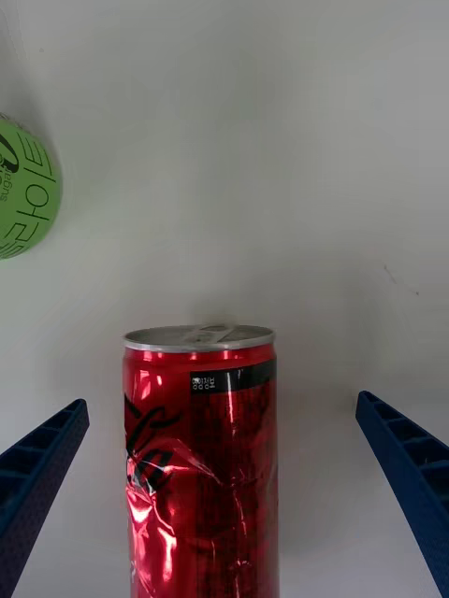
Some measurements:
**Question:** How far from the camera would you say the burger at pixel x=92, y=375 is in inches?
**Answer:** Burger not visible.

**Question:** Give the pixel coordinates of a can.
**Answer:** x=201, y=458

